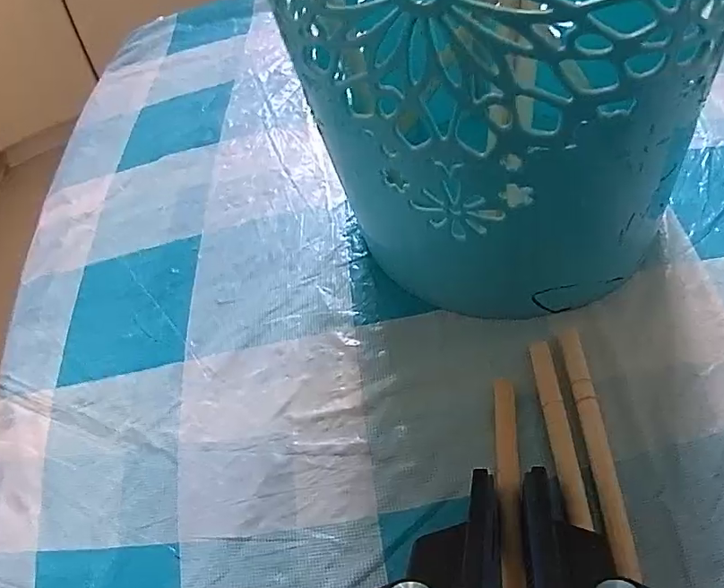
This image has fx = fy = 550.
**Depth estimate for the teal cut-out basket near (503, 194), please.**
In this image, the depth of the teal cut-out basket near (503, 194) is roughly 4 in.

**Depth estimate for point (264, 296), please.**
In this image, the depth of point (264, 296) is roughly 7 in.

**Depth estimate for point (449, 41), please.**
In this image, the depth of point (449, 41) is roughly 3 in.

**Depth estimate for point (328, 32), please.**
In this image, the depth of point (328, 32) is roughly 4 in.

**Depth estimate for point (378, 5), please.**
In this image, the depth of point (378, 5) is roughly 3 in.

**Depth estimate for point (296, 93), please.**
In this image, the depth of point (296, 93) is roughly 10 in.

